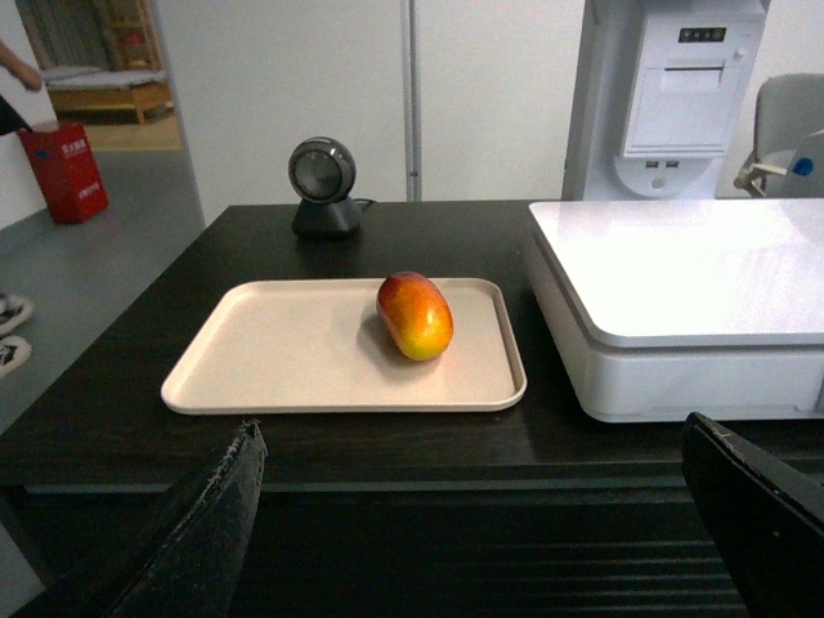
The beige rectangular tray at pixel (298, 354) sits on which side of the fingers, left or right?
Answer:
left
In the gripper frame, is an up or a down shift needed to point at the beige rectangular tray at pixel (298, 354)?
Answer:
down
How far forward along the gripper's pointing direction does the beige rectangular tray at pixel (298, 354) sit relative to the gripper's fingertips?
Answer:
33.0 cm
